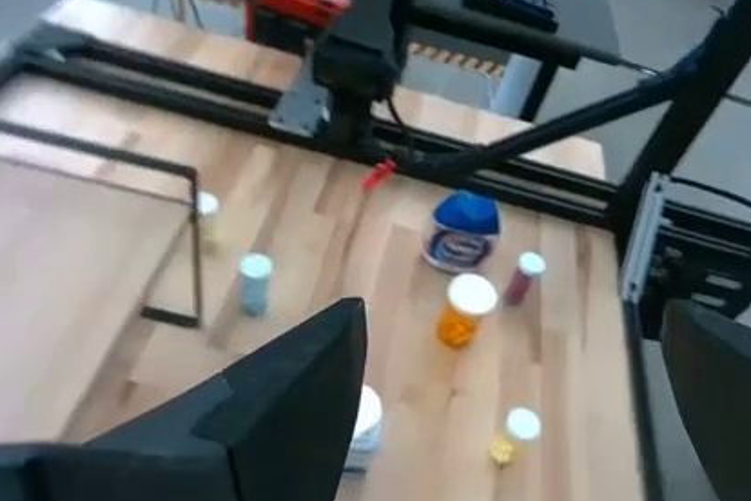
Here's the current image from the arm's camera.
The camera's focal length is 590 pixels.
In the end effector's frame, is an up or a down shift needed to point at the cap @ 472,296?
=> Down
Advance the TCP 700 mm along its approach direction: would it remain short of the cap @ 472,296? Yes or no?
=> No
